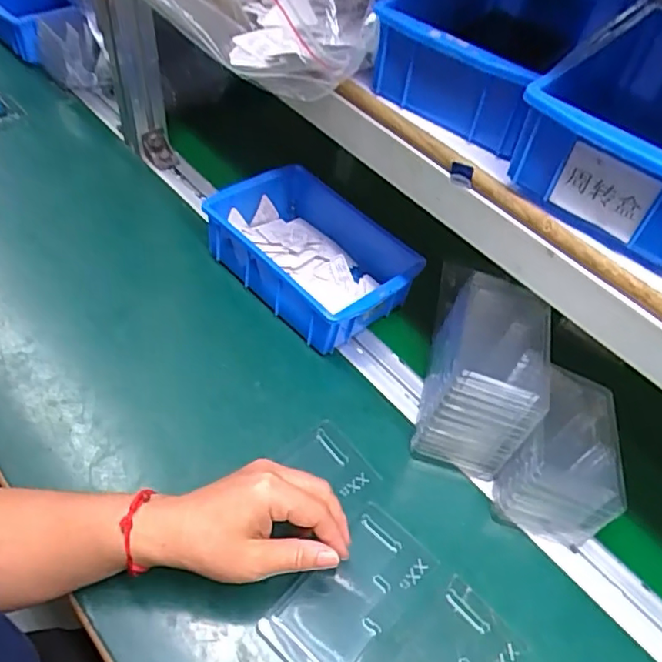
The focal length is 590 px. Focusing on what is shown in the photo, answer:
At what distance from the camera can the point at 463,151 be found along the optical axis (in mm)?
413

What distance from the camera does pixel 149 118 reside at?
2.450 feet

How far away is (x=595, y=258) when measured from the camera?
0.364m

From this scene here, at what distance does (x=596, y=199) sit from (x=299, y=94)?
9.08 inches

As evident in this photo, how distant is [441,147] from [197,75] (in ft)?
1.344

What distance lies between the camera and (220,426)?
0.524 metres

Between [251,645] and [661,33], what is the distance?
52.1cm

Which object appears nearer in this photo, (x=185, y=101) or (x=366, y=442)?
(x=366, y=442)

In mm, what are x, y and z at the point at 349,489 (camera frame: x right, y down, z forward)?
(15, 129, 483)

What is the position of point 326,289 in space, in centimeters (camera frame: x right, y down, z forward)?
(-0.4, -4.3, 62.1)

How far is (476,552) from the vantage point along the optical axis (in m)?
0.467

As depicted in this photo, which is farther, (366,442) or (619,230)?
(366,442)

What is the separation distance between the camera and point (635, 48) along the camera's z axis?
1.416ft

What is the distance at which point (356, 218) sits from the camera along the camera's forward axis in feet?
2.108

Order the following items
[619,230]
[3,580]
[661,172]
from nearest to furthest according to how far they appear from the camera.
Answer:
1. [661,172]
2. [619,230]
3. [3,580]

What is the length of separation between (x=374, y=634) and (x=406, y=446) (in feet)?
0.499

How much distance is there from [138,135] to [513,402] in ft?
1.864

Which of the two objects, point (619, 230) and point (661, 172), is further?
point (619, 230)

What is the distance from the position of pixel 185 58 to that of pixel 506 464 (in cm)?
56.4

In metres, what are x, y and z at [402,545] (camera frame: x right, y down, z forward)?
(0.056, 0.166, 0.461)

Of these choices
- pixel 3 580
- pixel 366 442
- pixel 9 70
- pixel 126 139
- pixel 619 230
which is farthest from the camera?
pixel 9 70

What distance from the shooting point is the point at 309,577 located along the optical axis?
1.449ft

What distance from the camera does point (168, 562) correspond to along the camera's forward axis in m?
0.379
